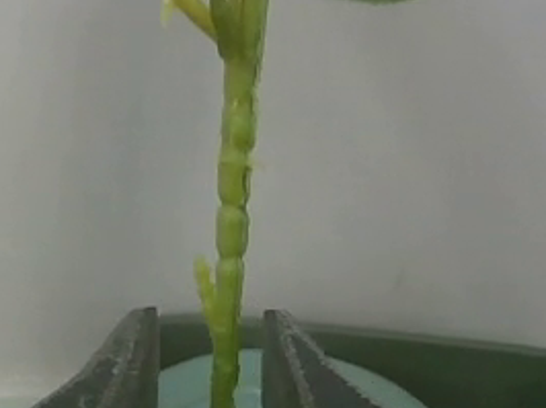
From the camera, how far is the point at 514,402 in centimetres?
51.6

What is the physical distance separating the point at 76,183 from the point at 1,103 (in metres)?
0.06

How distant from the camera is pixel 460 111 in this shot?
479 mm

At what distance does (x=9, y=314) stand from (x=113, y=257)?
82mm

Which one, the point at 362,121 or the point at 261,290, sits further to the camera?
the point at 261,290

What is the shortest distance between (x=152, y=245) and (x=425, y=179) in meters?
0.17

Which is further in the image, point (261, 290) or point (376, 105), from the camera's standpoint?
point (261, 290)

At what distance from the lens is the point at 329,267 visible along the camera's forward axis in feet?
1.73

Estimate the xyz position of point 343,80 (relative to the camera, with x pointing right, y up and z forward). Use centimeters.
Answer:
(3.9, 7.0, 46.0)

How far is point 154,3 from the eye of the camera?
1.387 feet

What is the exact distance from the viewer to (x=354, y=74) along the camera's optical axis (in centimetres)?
45.9

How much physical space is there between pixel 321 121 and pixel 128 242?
140 millimetres

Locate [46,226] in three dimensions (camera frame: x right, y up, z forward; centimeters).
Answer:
(-13.9, -1.4, 48.2)

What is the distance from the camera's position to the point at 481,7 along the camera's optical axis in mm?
448

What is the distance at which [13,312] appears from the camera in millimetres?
510

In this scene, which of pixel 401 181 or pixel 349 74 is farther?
pixel 401 181

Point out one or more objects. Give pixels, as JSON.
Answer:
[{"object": "upright white rose stem", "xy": [230, 167]}]

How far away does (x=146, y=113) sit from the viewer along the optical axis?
0.45 meters
